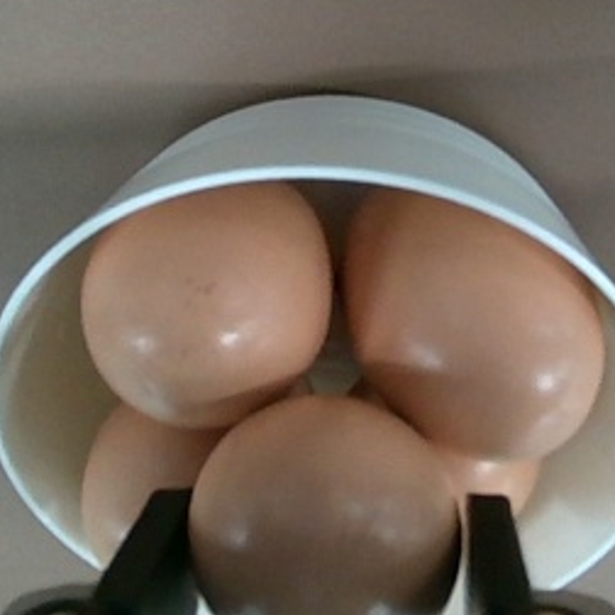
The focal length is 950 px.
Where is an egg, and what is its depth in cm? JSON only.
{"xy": [206, 296], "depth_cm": 14.3}
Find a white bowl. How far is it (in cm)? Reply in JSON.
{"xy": [335, 147], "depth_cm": 14.8}
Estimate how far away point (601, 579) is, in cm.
26.5
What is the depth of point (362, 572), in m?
0.132
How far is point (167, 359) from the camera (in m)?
0.145
